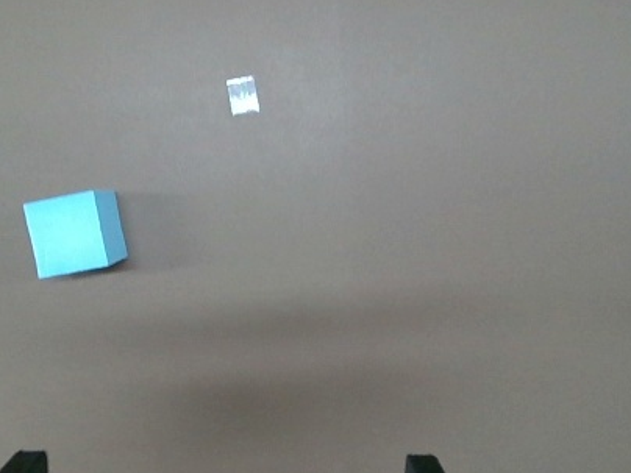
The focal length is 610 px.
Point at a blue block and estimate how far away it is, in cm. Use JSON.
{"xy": [77, 233], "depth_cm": 49.2}
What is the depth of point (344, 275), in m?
0.545
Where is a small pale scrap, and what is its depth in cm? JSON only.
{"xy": [244, 94], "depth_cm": 53.4}
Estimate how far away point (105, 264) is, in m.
0.493
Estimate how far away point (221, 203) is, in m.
0.543
